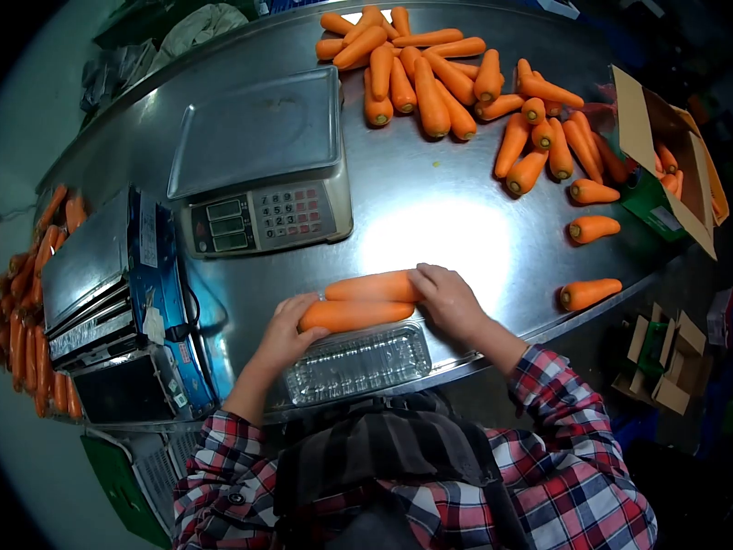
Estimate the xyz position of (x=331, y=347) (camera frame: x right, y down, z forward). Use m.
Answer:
(-0.058, 0.119, 0.454)

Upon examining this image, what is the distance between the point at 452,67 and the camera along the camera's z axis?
481 millimetres

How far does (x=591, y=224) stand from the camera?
17.75 inches

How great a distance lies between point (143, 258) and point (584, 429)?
67.3cm

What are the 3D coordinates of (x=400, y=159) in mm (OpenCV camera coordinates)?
(64, -229, 526)

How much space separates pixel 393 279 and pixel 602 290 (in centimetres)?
44.4

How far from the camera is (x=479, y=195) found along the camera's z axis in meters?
0.506

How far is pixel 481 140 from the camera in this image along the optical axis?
1.741 feet

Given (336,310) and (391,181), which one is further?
(391,181)

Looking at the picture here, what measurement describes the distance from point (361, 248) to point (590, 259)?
53.2 cm

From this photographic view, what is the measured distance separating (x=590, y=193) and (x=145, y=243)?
2.960 ft

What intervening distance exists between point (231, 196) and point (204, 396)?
37.1 centimetres

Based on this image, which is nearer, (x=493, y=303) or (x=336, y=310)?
(x=336, y=310)

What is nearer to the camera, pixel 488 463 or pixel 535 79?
pixel 488 463

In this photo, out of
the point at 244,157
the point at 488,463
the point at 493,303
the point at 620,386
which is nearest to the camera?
the point at 488,463

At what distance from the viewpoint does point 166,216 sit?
0.467m

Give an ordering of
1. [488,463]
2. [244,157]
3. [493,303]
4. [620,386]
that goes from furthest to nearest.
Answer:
[620,386] > [493,303] > [244,157] > [488,463]

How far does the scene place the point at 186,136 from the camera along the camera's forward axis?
0.414 meters

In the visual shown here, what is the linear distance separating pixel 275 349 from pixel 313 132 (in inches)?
13.76

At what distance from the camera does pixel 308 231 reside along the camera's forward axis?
1.542 ft

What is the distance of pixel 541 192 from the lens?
502mm

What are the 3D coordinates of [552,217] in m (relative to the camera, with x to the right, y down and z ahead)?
(0.393, -0.124, 0.499)

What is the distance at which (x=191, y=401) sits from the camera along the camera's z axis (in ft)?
1.276
